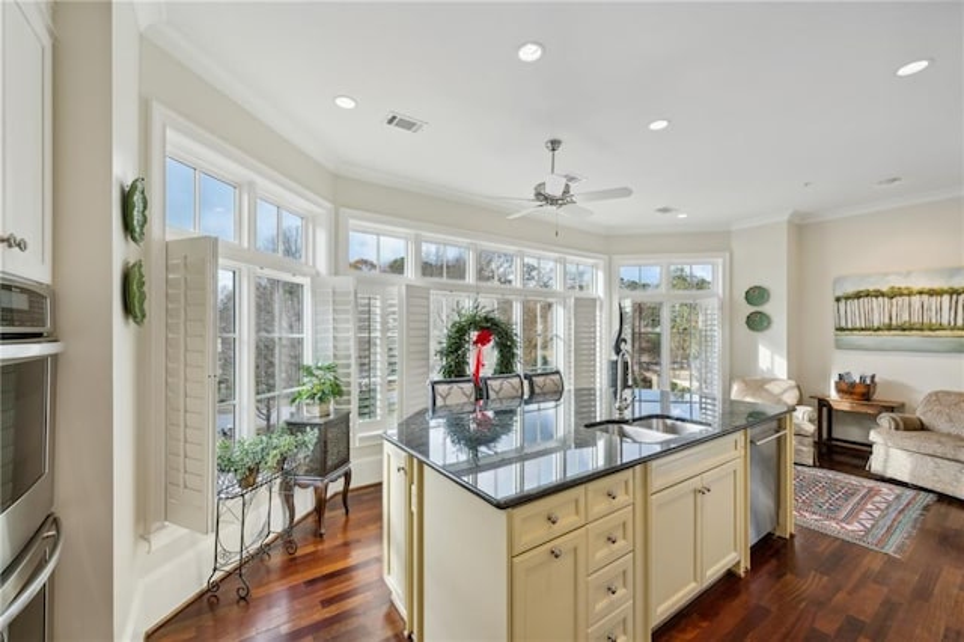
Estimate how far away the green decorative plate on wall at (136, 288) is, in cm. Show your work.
Edge pixels: (137, 259), (137, 325)
Actual size ≈ 27.2 cm
Apparent size = 325 - 259 = 66 px
Focal length ≈ 420 px
Distance from the camera = focal length * actual size / apparent size = 420 * 27.2 / 66 = 173.1 cm
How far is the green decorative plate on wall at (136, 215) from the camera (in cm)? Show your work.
Edge pixels: (137, 177), (137, 245)
Actual size ≈ 27.9 cm
Apparent size = 245 - 177 = 68 px
Distance from the camera = focal length * actual size / apparent size = 420 * 27.9 / 68 = 172.3 cm
